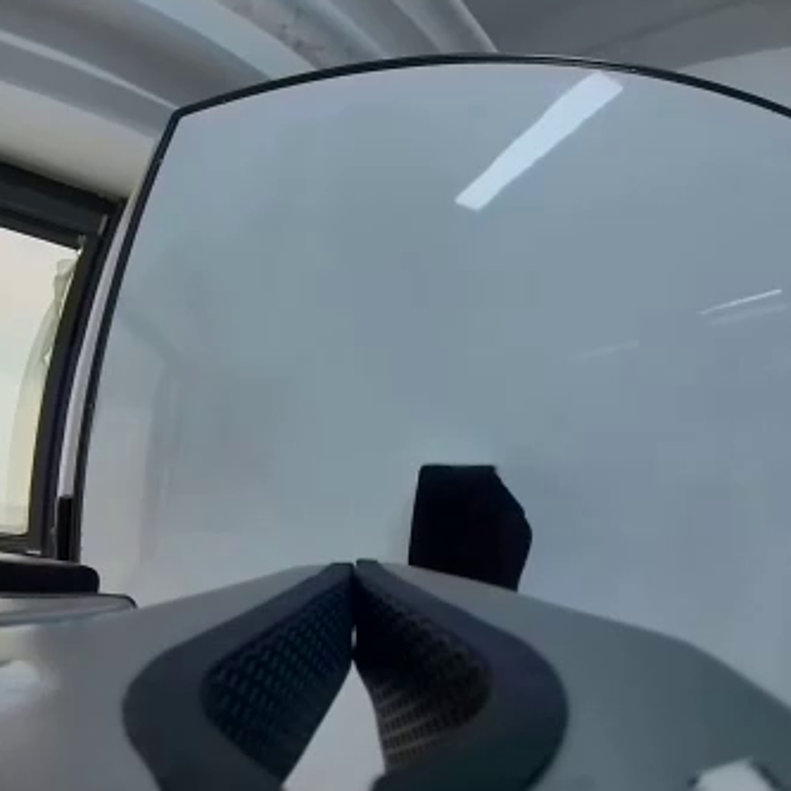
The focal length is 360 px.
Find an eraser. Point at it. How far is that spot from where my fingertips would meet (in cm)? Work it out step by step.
Where the fingertips would meet: at (333, 551), depth ≈ 10.7 cm
Eraser: at (471, 526), depth ≈ 21.8 cm
Forward = object depth - fingertip depth = 21.8 - 10.7 = 11.1 cm
Right of the fingertips ≈ 8.2 cm
Down from the fingertips ≈ 4.0 cm
Straight-line distance = sqrt(forward^2 + right^2 + down^2) = sqrt(11.1^2 + 8.2^2 + 4.0^2) = 14.4 cm
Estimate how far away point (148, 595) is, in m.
0.311
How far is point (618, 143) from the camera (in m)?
0.277
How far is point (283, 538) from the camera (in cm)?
28.7
